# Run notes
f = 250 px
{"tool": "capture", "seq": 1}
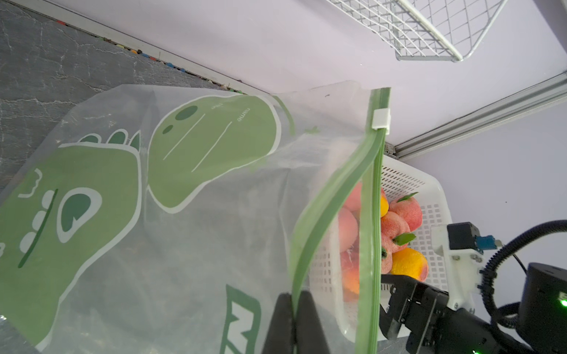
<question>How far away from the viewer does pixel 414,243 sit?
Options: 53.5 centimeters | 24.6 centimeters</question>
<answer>53.5 centimeters</answer>
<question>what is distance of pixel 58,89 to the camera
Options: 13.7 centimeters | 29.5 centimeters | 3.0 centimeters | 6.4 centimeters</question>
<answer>29.5 centimeters</answer>
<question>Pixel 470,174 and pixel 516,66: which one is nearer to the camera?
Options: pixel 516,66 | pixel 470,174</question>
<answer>pixel 516,66</answer>
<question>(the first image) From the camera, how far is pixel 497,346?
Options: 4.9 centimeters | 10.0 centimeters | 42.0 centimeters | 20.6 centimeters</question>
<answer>20.6 centimeters</answer>
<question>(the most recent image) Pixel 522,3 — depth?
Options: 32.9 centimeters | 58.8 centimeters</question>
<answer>32.9 centimeters</answer>
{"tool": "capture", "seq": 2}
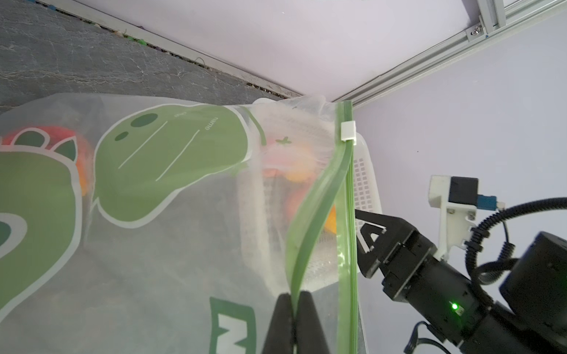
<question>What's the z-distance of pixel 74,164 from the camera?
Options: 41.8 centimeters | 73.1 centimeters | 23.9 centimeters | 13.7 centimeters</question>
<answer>23.9 centimeters</answer>
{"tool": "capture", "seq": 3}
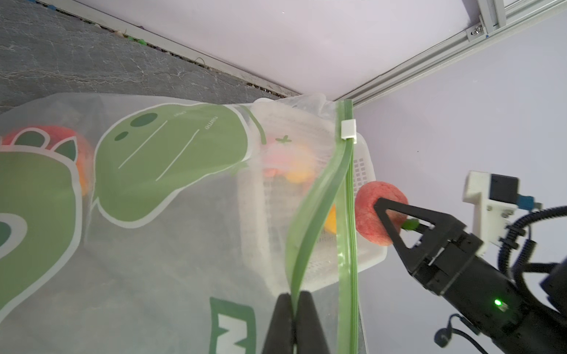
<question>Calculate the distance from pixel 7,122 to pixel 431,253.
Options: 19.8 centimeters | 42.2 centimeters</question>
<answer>42.2 centimeters</answer>
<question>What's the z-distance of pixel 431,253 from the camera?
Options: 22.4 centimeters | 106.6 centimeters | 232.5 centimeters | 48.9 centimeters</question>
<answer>22.4 centimeters</answer>
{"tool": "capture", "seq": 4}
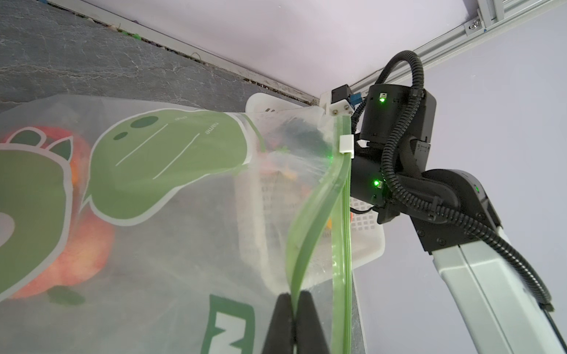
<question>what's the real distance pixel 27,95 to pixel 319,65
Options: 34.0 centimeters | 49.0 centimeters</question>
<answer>49.0 centimeters</answer>
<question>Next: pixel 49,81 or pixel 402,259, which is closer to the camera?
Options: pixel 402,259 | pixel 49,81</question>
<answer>pixel 49,81</answer>
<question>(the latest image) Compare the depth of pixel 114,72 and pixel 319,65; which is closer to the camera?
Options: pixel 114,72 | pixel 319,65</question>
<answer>pixel 114,72</answer>
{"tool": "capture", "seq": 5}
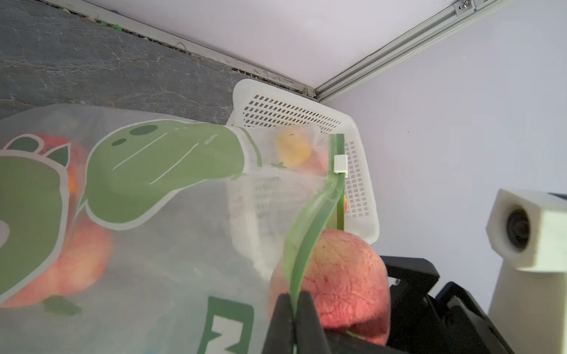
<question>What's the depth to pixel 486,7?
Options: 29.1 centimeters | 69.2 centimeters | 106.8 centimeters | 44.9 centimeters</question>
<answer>44.9 centimeters</answer>
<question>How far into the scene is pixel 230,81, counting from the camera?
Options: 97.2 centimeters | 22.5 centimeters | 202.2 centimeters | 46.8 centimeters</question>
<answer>46.8 centimeters</answer>
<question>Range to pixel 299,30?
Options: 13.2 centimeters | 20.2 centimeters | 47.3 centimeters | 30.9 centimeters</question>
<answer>47.3 centimeters</answer>
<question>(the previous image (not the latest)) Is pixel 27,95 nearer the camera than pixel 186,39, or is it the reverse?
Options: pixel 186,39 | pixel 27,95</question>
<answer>pixel 27,95</answer>
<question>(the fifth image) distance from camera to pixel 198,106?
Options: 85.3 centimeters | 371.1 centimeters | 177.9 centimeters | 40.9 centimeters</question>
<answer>40.9 centimeters</answer>
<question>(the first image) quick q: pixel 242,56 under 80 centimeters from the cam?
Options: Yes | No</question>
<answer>Yes</answer>
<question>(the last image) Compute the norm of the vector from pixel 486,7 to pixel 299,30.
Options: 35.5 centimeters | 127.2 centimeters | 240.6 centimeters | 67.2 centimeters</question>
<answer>35.5 centimeters</answer>
